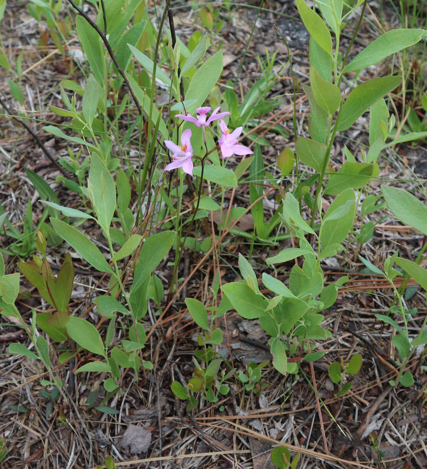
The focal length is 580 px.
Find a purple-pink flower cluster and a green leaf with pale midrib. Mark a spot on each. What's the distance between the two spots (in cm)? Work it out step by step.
Purple-pink flower cluster: at (203, 122), depth ≈ 44.2 cm
Green leaf with pale midrib: at (365, 99), depth ≈ 47.2 cm
Offset across the image ≈ 13.3 cm
Depth offset = 47.2 − 44.2 = 3.0 cm
Distance = √(offset across the image² + depth offset²) = √(13.3² + 3.0²) = 13.6 cm
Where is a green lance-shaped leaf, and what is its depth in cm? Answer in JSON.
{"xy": [102, 191], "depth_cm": 45.6}
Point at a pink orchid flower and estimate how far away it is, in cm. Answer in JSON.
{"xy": [203, 116], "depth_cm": 44.2}
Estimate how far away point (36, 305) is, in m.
0.583
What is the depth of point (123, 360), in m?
0.506
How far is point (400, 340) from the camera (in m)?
0.509
